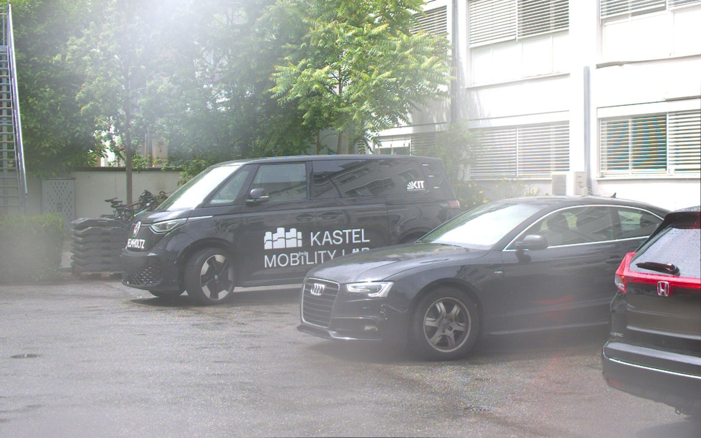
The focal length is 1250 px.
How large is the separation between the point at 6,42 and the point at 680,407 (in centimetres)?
2712

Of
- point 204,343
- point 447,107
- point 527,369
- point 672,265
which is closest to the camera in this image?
point 672,265

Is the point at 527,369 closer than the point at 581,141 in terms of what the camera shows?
Yes

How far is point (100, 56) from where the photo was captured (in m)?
29.5

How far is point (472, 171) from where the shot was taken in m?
30.3

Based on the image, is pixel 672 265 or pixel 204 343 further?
pixel 204 343

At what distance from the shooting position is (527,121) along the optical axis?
2793 centimetres

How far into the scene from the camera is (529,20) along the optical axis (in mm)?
28032

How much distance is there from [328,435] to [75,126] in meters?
25.4

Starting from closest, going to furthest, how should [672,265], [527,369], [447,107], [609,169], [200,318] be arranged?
1. [672,265]
2. [527,369]
3. [200,318]
4. [609,169]
5. [447,107]

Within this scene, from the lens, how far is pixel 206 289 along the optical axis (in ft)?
51.4

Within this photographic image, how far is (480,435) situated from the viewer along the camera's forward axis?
766cm

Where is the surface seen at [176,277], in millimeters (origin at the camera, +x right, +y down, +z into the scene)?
(-2150, 788, 15683)

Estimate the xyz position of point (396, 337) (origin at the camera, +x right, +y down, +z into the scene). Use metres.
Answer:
(0.41, 1.03, 10.56)

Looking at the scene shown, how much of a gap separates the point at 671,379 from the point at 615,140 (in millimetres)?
18802

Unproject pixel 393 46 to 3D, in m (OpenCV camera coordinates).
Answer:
(0.99, -3.66, 27.32)

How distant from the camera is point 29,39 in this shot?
3192 cm

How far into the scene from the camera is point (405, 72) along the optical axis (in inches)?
1062

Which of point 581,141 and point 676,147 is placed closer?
point 676,147

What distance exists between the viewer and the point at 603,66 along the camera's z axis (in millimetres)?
25276

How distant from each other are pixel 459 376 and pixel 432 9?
66.8ft

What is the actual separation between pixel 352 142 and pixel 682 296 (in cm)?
2384

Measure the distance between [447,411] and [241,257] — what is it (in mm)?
7675
